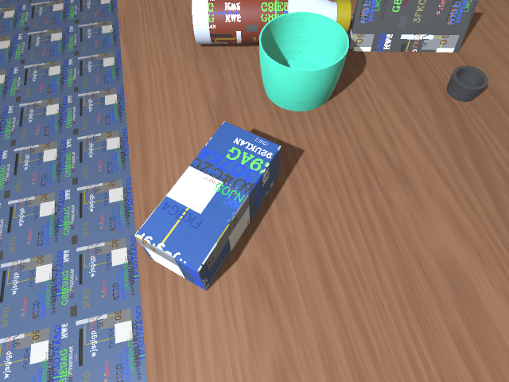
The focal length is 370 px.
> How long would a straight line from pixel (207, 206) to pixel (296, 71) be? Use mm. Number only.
133
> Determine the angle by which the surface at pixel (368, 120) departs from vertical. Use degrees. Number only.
90
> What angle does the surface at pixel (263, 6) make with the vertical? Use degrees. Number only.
56
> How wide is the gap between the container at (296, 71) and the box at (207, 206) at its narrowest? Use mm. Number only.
63
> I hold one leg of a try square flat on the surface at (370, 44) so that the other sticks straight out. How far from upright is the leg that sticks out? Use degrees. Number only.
74
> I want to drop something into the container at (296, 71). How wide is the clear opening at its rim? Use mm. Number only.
73
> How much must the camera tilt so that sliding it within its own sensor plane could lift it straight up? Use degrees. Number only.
60
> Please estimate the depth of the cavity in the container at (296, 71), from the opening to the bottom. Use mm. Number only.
47
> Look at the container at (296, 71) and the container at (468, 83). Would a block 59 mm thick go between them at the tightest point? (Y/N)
Y
